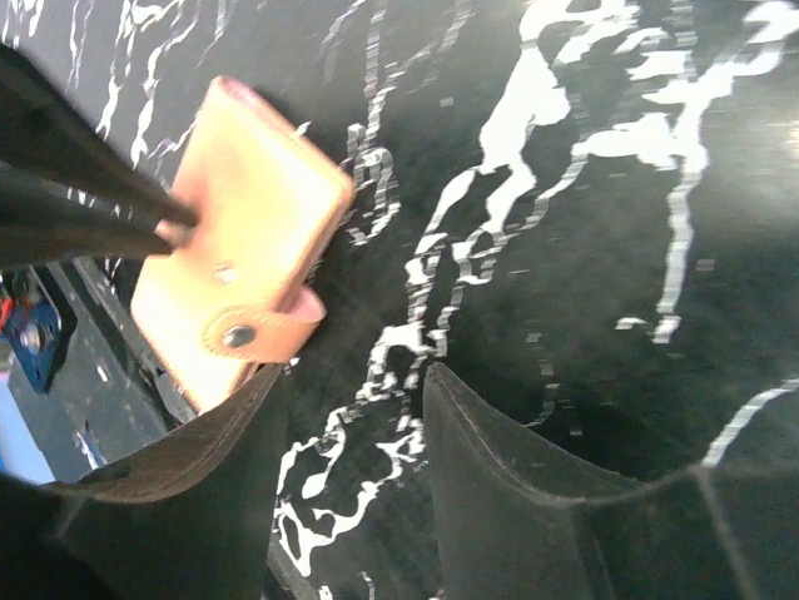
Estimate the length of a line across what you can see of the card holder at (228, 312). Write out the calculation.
True span ~ 11.4 cm
Edges: (192, 403), (292, 127)
Apparent span = sqrt((292 - 192)**2 + (403 - 127)**2) = 294 px
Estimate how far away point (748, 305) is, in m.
0.117
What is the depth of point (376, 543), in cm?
18.9
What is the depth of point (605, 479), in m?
0.073
